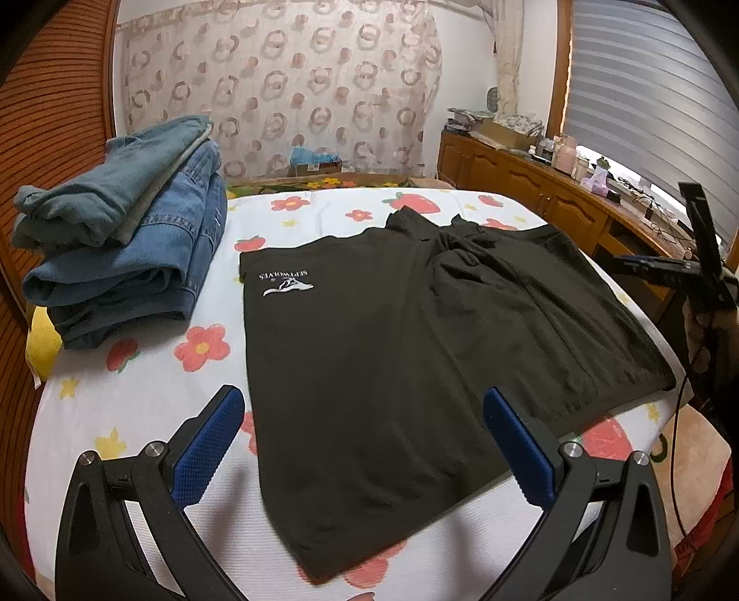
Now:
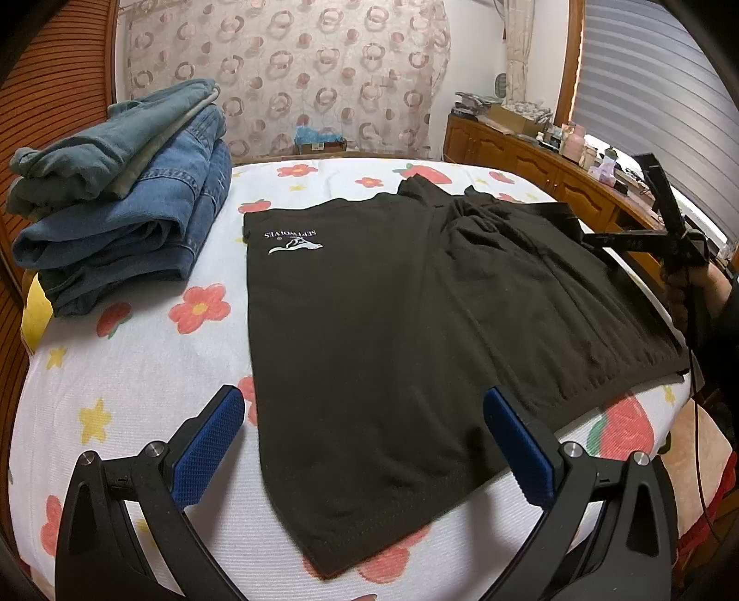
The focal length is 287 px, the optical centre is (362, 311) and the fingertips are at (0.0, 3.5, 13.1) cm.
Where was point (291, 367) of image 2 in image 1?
[285, 405]
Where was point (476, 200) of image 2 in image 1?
[461, 231]
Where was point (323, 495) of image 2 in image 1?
[313, 513]
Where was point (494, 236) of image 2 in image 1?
[477, 270]
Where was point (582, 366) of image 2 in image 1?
[558, 393]
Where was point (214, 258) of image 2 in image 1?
[213, 298]
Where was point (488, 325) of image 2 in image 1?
[466, 360]
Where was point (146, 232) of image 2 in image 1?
[149, 276]
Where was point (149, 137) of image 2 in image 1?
[147, 183]
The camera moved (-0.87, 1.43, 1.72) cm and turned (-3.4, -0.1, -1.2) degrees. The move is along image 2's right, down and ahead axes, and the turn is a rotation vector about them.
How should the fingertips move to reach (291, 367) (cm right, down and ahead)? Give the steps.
Same point in image 1: (285, 405)
Lens distortion: too large to triangulate
Depth by eye ≈ 13.5 cm
Right of the camera = (x − centre x) × depth / focal length = (291 − 362) × 13.5 / 287 = -3.3 cm
Down from the camera = (y − centre y) × depth / focal length = (367 − 311) × 13.5 / 287 = 2.6 cm
Offset = (right, down, depth) − fingertips = (-3.3, 2.6, 13.5) − (0.0, 3.5, 13.1) = (-3.3, -0.9, 0.4) cm
Between the fingers? maybe
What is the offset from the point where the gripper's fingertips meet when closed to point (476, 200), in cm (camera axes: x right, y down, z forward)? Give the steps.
Same point in image 1: (461, 231)
Lens distortion: too large to triangulate
Depth by eye ≈ 27.3 cm
Right of the camera ≈ 12.2 cm
Down from the camera ≈ -11.9 cm
Offset = (right, down, depth) − fingertips = (12.2, -11.9, 27.3) − (0.0, 3.5, 13.1) = (12.2, -15.4, 14.2) cm
Between the fingers? no
